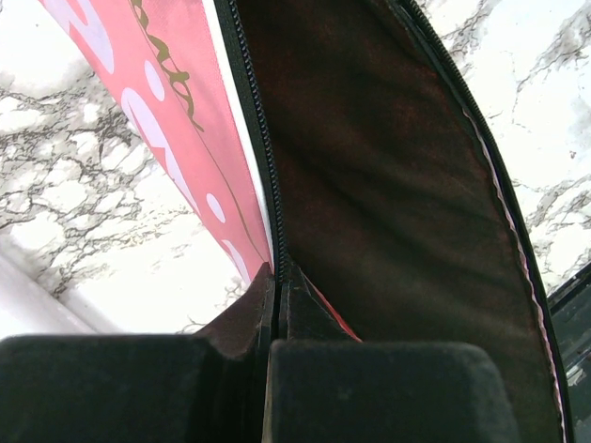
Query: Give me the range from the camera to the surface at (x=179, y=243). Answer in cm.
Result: Approximately 31.8 centimeters.
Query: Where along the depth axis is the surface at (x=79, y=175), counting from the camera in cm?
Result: Approximately 30.1 centimeters.
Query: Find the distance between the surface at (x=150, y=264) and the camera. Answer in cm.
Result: Approximately 31.6 centimeters.
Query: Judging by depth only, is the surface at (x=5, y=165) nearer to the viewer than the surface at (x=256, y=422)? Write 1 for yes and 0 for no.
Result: 0
